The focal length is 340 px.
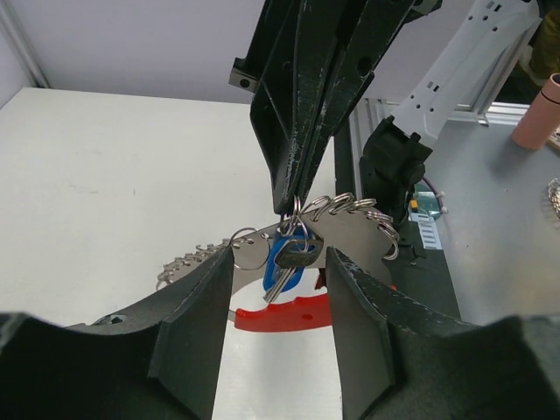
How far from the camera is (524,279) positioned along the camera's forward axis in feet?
1.677

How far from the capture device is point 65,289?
0.463 metres

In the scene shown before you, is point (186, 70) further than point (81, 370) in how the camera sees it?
Yes

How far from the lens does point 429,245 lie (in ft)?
1.763

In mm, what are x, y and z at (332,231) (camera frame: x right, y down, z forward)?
(26, 8, 177)

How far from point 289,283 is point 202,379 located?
10.0 centimetres

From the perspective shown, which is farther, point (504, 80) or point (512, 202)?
point (504, 80)

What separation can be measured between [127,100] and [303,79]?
27.47 inches

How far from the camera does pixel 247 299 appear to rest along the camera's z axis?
0.467 m

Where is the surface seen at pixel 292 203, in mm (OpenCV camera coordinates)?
(5, -6, 172)

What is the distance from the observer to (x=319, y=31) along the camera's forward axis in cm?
16.0

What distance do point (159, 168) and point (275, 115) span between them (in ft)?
1.534

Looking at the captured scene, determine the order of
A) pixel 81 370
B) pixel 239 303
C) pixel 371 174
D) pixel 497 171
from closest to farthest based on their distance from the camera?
pixel 81 370 → pixel 239 303 → pixel 371 174 → pixel 497 171

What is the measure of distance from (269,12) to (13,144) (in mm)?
672

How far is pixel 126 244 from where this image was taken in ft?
1.683

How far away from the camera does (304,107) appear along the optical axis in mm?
165

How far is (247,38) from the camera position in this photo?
688 mm
